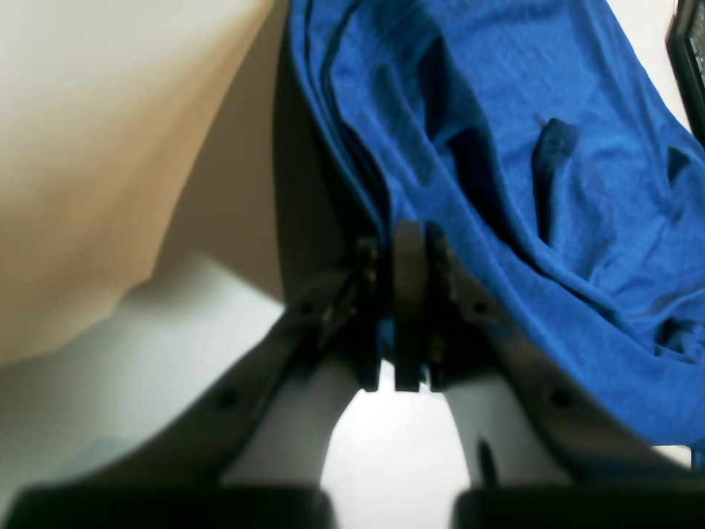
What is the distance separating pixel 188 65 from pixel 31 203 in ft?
0.208

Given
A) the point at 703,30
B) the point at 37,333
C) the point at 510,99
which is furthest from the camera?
the point at 703,30

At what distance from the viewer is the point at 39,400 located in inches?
4.51

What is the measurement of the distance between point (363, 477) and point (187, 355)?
0.289 ft

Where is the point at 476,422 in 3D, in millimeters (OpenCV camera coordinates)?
(26, 33, 80)

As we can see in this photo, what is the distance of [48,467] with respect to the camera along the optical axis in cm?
11.5

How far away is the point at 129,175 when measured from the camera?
12.8 cm

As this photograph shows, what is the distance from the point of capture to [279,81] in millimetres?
156

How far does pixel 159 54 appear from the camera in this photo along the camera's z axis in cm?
13.5

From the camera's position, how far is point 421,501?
0.585 ft

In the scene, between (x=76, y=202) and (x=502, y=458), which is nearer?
(x=502, y=458)

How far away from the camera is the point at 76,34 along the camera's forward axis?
0.124 m

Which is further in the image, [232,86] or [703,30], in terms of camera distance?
[703,30]

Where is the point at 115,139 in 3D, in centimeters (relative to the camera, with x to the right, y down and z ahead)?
(-7.0, -3.7, 12.7)

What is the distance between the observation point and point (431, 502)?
182 millimetres

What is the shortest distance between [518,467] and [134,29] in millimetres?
158

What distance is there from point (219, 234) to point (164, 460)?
0.096 meters

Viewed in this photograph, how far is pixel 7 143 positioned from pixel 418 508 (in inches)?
7.73

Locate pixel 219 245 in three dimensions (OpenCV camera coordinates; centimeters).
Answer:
(-4.4, -0.7, 14.1)

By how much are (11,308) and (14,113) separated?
0.051 metres

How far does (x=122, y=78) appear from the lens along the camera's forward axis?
129 millimetres

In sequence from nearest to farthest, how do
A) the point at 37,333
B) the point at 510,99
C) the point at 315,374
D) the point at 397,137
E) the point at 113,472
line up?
the point at 113,472, the point at 315,374, the point at 37,333, the point at 397,137, the point at 510,99

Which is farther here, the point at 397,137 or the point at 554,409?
the point at 397,137
